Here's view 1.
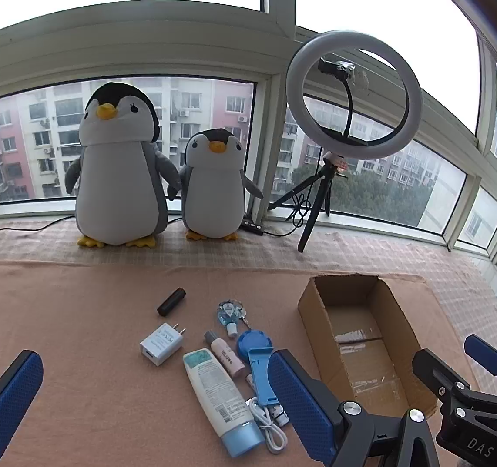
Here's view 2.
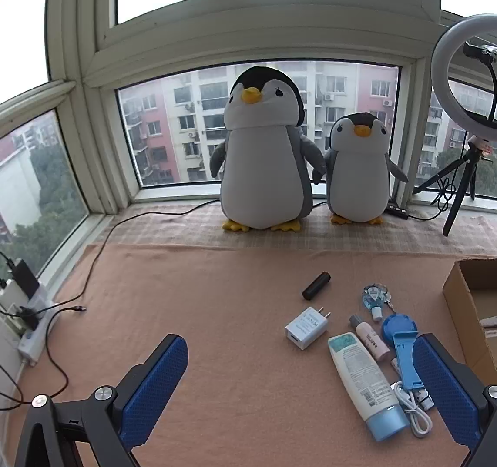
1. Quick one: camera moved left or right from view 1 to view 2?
left
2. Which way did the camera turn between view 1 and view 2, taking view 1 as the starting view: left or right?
left
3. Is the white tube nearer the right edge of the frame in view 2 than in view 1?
yes
